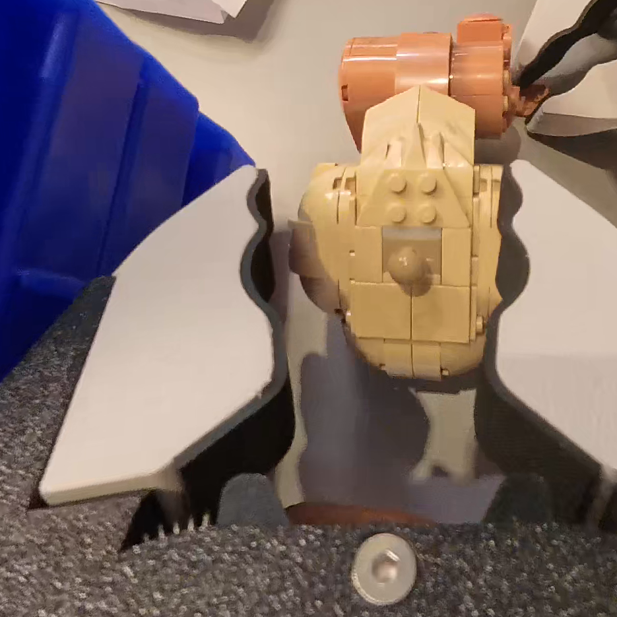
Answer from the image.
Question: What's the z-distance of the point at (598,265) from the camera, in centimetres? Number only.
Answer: 8.6

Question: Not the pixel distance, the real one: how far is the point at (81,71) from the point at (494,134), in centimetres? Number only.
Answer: 11.4

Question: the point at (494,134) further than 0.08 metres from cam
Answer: yes

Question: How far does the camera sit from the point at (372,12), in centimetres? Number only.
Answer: 23.1

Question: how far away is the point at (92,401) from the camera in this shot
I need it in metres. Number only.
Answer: 0.079

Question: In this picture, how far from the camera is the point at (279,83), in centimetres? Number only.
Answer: 24.1

